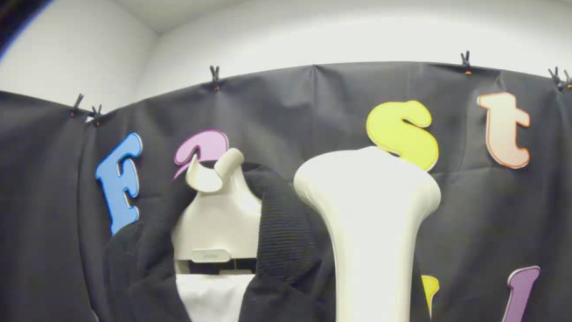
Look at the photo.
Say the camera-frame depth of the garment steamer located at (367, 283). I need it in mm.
100
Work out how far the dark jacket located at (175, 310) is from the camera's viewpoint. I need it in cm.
24
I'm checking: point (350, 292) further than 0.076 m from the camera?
Yes.
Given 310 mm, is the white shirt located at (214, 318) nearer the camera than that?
Yes.
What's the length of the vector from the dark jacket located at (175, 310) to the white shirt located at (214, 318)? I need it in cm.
5
